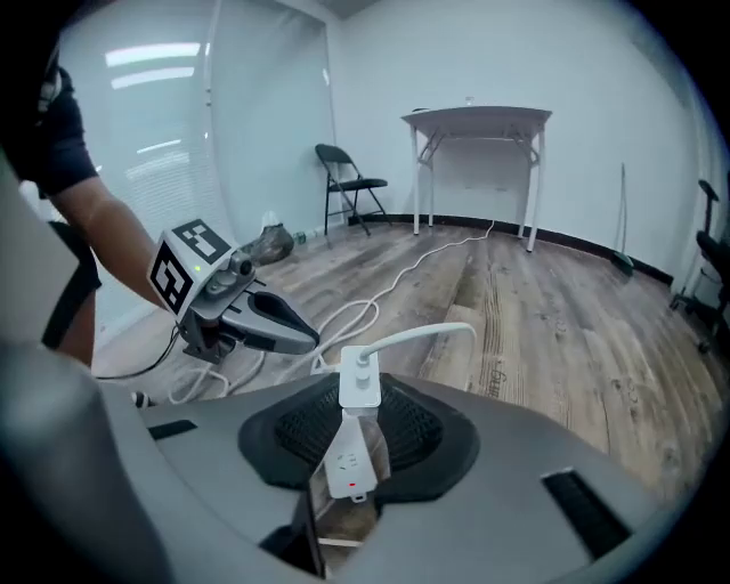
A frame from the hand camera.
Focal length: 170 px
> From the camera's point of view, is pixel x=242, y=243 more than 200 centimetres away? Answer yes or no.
no
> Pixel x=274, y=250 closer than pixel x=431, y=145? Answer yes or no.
yes
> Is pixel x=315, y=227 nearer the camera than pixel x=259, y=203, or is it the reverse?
pixel x=259, y=203
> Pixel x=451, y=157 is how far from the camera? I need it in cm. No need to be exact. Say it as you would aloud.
one hundred thirteen centimetres
